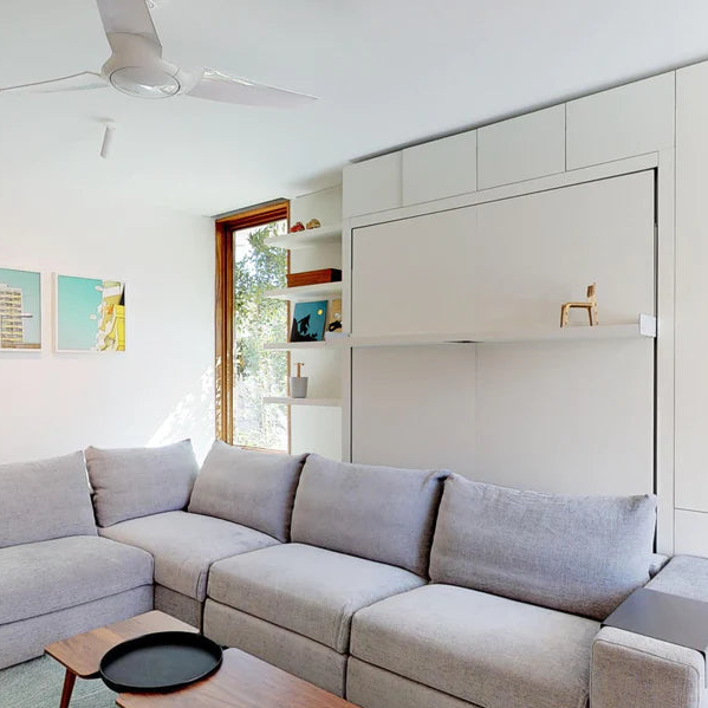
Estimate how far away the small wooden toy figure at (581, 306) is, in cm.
271.9
